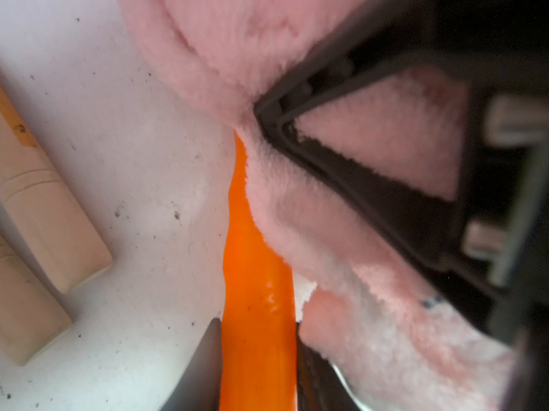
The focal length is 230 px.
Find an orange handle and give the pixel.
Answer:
[257, 284]

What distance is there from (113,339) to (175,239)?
6.1cm

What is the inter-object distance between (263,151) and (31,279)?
0.128m

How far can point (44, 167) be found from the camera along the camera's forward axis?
0.095m

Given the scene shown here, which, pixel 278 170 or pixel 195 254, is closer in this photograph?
pixel 278 170

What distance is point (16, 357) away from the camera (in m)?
0.092

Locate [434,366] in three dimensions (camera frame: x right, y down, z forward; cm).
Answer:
(4.2, 4.0, 6.5)

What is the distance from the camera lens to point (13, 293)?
0.093m

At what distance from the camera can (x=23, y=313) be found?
9.3 centimetres

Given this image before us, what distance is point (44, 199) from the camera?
9.1 cm

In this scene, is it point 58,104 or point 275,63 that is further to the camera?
point 58,104

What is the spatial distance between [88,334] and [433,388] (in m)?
0.151

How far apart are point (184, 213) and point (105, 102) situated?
0.214ft

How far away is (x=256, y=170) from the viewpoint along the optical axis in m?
0.072

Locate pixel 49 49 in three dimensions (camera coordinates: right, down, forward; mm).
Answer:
(-112, -73, 104)

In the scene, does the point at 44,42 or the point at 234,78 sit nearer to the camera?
the point at 234,78

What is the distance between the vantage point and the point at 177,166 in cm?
11.3

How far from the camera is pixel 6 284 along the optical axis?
0.306ft
